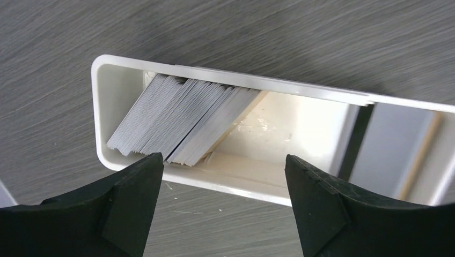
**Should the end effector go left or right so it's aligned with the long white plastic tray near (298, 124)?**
right

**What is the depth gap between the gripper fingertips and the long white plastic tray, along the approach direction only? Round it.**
about 7 cm

